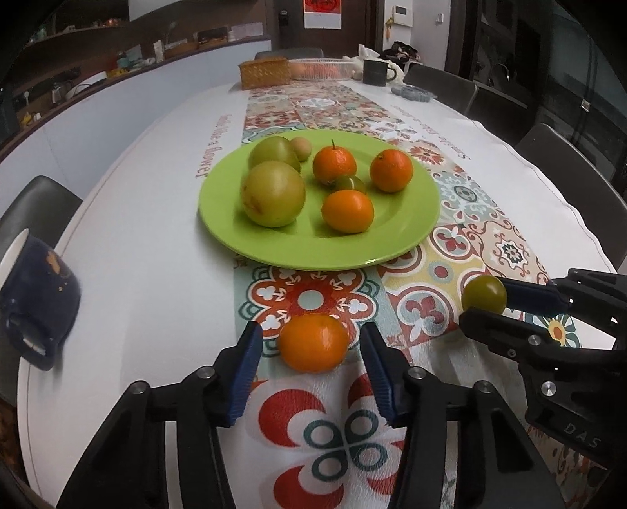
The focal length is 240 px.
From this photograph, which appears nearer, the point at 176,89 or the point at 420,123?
the point at 420,123

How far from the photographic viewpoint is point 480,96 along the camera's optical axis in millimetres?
1262

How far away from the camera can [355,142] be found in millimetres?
258

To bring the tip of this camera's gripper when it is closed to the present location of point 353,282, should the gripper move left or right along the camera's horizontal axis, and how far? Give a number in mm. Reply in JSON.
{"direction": "right", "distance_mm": 29}

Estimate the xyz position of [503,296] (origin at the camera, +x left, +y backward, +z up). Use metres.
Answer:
(-0.108, -0.103, -0.017)

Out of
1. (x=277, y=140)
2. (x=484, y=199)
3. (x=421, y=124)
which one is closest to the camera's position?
(x=277, y=140)

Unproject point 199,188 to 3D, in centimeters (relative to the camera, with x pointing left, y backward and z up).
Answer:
(12.4, -23.8, 8.7)

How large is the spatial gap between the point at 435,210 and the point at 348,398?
0.502 feet

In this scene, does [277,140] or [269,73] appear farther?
[269,73]

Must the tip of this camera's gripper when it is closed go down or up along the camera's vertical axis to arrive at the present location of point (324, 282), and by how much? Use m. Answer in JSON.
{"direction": "up", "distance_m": 0.024}

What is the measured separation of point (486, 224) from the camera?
19.7 cm

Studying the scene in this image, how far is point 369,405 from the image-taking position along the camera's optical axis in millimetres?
111

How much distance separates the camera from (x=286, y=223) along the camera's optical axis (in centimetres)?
17.2

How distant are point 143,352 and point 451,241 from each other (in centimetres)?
25.3

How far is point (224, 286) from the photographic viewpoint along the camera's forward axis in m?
0.160

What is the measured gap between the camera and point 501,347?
0.083 m

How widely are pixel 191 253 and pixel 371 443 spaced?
18.4 centimetres

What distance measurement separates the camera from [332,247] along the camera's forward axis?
0.517ft

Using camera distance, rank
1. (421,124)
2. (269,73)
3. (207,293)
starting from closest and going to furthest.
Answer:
(207,293)
(421,124)
(269,73)

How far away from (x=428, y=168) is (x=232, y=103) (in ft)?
1.665

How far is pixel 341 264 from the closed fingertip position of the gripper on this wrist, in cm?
4.2

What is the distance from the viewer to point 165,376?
0.390 ft

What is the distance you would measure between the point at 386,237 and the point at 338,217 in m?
0.036

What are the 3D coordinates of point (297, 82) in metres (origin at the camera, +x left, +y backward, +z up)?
(0.046, -0.639, 0.620)

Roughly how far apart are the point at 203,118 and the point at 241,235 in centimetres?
45.0

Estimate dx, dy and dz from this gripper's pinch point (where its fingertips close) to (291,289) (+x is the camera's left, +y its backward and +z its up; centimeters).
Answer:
(1.2, -2.7, 1.9)

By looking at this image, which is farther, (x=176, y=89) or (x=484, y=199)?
(x=176, y=89)
